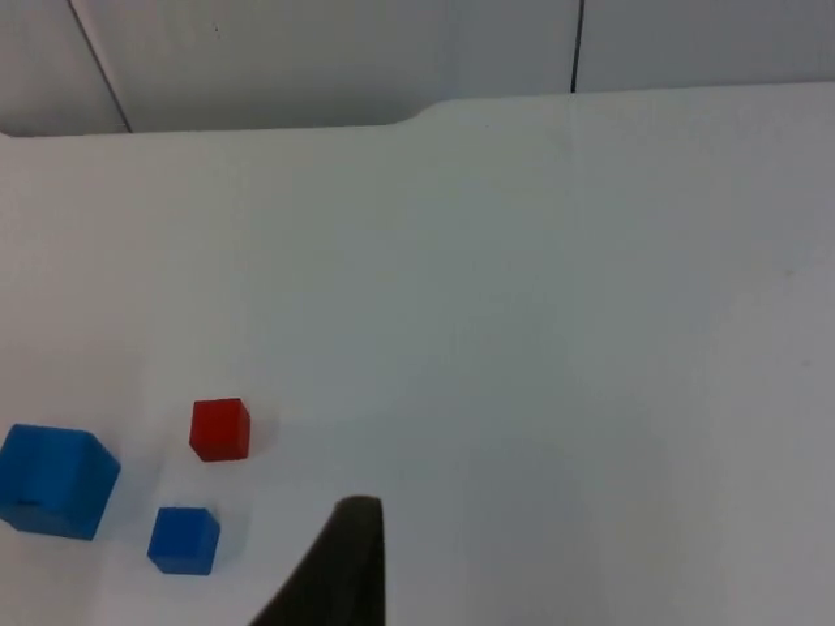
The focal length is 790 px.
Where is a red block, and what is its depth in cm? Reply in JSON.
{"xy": [218, 437], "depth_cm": 48.7}
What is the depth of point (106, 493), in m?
0.49
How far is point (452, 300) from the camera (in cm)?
56.9
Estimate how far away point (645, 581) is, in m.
0.45
